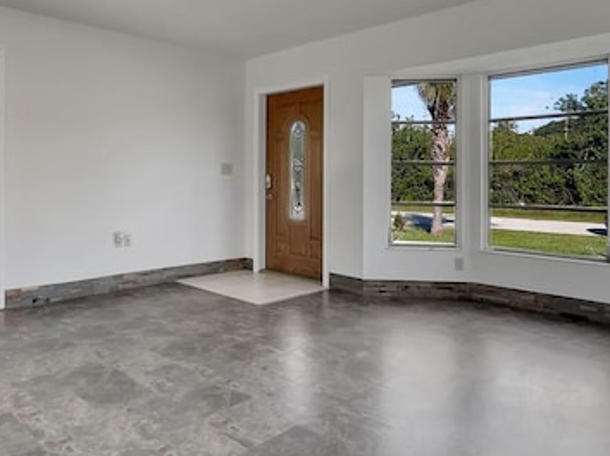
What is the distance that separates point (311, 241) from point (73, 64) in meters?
3.16

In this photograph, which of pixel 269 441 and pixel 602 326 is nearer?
pixel 269 441

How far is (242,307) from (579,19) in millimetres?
3429

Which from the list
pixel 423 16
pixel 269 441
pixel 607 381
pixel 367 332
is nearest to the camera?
pixel 269 441

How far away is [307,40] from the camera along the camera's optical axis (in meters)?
5.46

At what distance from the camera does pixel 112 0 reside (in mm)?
3938

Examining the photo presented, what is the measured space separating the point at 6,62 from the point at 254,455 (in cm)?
386

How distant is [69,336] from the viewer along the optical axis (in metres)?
3.52

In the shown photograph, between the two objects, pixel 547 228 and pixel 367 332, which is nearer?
pixel 367 332

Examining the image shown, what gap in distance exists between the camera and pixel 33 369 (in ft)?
9.48

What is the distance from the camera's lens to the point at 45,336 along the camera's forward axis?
3492 millimetres

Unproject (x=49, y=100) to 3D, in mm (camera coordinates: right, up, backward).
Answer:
(-2358, 1175, -4341)

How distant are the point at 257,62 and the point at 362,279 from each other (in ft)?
9.52

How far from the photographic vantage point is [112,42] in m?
4.81

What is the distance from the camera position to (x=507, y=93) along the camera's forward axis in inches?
199

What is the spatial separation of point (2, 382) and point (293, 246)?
386 cm

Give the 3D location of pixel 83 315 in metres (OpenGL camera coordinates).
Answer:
(-1.87, -0.74, -4.07)

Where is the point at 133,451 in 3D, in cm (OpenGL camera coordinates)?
(-74, -95, -210)

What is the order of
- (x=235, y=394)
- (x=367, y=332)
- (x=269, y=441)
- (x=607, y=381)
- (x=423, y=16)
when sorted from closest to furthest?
(x=269, y=441) < (x=235, y=394) < (x=607, y=381) < (x=367, y=332) < (x=423, y=16)

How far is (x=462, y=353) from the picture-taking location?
3.61m

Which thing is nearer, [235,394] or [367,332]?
[235,394]

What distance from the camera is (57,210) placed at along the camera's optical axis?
14.7 ft

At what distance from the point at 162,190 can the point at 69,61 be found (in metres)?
1.62
